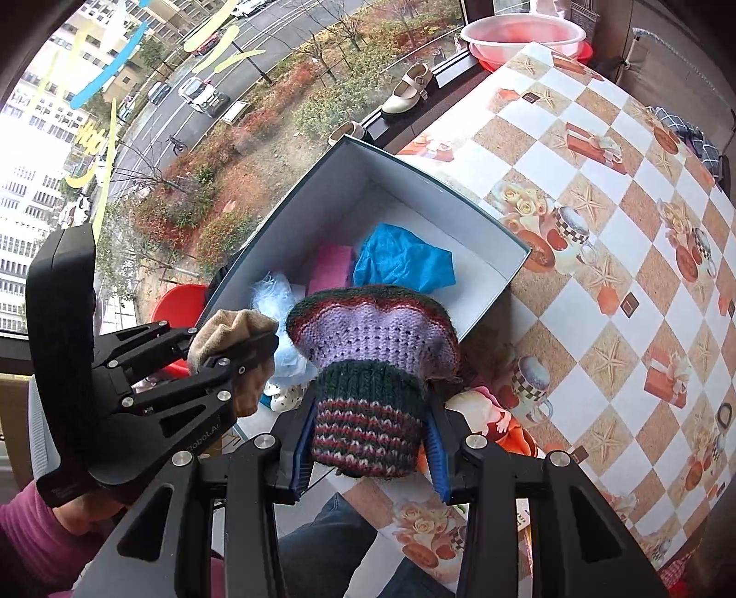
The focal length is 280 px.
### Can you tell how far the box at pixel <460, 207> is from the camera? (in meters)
0.216

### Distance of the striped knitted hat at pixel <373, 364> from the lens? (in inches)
3.5

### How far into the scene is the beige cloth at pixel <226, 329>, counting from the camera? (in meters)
0.149

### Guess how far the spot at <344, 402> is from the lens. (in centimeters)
8.2

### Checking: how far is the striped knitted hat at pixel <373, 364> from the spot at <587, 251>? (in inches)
11.7

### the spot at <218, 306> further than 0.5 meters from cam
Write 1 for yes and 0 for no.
0

